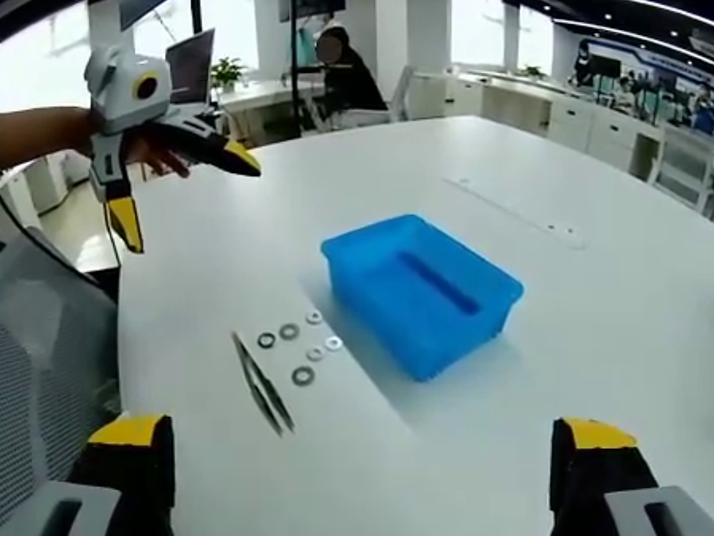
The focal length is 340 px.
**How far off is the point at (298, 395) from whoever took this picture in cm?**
25.4

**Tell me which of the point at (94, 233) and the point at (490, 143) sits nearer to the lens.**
point at (490, 143)

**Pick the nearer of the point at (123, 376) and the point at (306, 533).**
point at (306, 533)

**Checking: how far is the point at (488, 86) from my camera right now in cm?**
266.7

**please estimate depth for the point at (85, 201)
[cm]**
274.0

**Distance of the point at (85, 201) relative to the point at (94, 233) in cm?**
118.1

